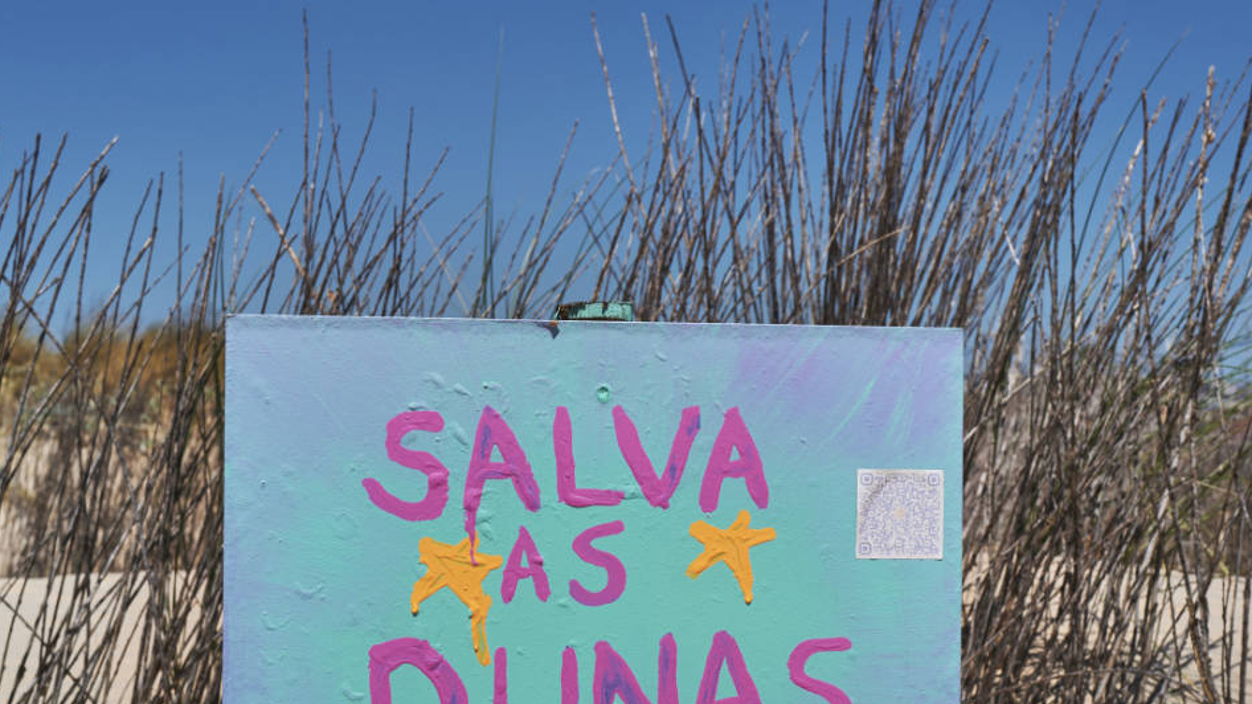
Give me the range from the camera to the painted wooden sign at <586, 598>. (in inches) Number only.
45.1

